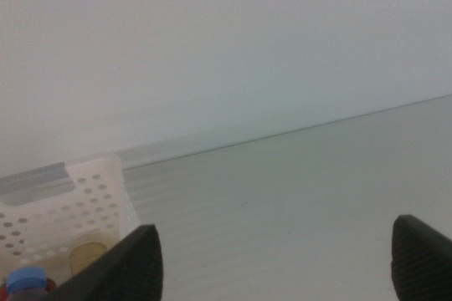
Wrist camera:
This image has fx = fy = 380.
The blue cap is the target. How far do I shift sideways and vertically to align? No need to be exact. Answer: left 264 mm; down 203 mm
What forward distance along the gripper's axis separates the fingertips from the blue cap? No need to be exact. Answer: around 235 mm
